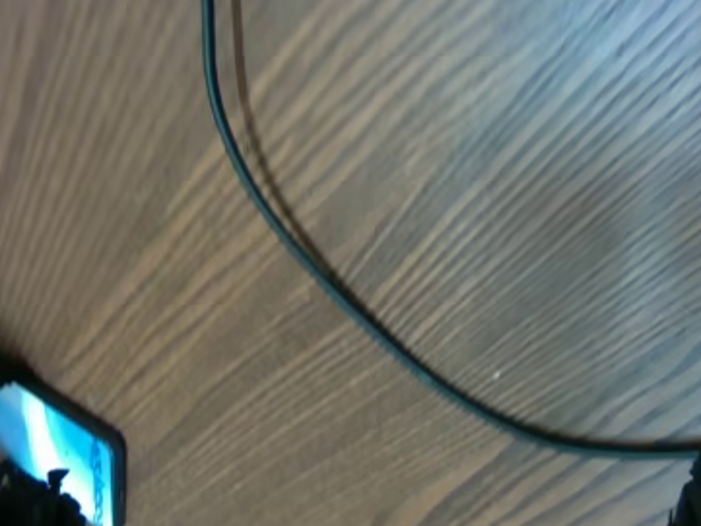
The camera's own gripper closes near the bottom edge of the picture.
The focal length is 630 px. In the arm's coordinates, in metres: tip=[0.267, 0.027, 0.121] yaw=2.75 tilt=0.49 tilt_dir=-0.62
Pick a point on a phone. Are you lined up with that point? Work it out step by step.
Phone: at (28, 420)
Spot straight below the gripper: (558, 273)
Gap right in the picture ≈ -0.302 m
Gap up in the picture ≈ -0.139 m
Picture right, in the arm's axes = (cos(yaw), sin(yaw)) = (cos(2.75), sin(2.75)) = (-0.924, 0.382)
Picture up, in the arm's axes = (-sin(yaw), cos(yaw)) = (-0.382, -0.924)
Move = gap right * picture right + gap up * picture up = -0.302 * (-0.924, 0.382) + (-0.139) * (-0.382, -0.924) = (0.332, 0.013) m
New position = tip + move = (0.267, 0.027) + (0.332, 0.013) = (0.599, 0.040) m
Distance to move = sqrt(0.332^2 + 0.013^2) = 0.332 m
Lined up (within 0.02 m)? 0.332 >= 0.02, so no
